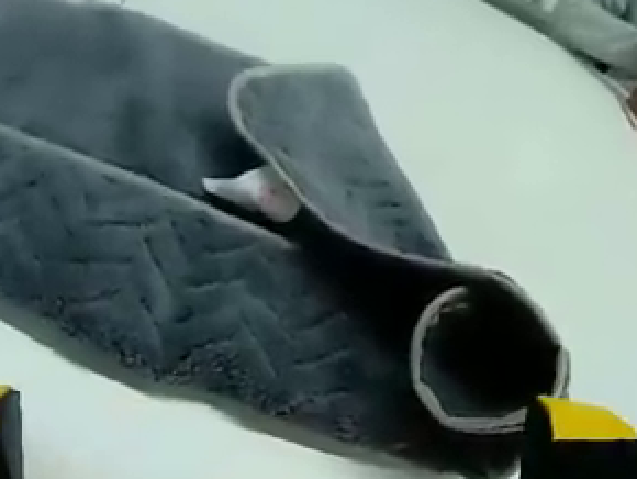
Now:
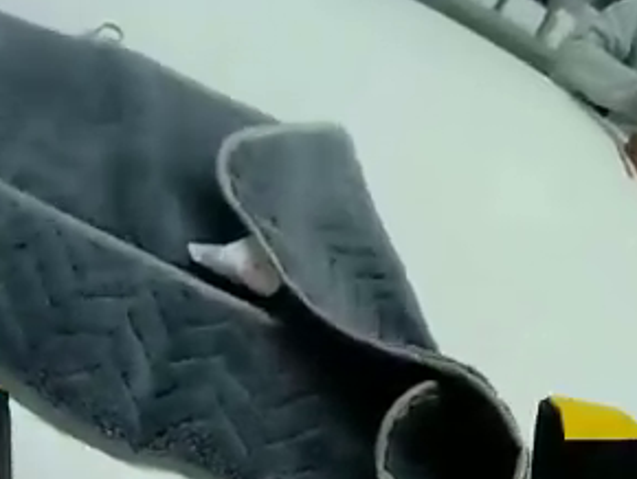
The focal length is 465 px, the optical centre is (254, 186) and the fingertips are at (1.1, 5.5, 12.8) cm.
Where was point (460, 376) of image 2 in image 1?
[489, 280]
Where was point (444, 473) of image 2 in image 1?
[481, 381]
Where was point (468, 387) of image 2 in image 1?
[499, 290]
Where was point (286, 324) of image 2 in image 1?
[306, 249]
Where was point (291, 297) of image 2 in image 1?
[310, 219]
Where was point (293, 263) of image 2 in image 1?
[310, 187]
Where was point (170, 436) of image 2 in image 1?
[194, 358]
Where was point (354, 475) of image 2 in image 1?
[388, 394]
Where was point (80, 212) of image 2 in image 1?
[92, 152]
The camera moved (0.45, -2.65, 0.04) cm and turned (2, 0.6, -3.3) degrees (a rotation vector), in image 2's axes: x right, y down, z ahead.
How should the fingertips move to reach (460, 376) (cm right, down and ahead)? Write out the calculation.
Match in image 1: (489, 280)
Lens distortion: too large to triangulate
Depth by eye ≈ 14.6 cm
Right of the camera ≈ 7.4 cm
Down from the camera ≈ 6.9 cm
From the fingertips = (right, down, depth) - fingertips = (7.4, 6.9, 14.6) - (1.1, 5.5, 12.8) = (6.3, 1.4, 1.8) cm
If I closed now, would that point be between the fingertips? no
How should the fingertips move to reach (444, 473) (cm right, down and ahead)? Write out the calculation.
Match in image 1: (481, 381)
Lens distortion: too large to triangulate
Depth by eye ≈ 14.0 cm
Right of the camera ≈ 7.2 cm
Down from the camera ≈ 10.8 cm
From the fingertips = (right, down, depth) - fingertips = (7.2, 10.8, 14.0) - (1.1, 5.5, 12.8) = (6.1, 5.3, 1.2) cm
If I closed now, would that point be between the fingertips? no
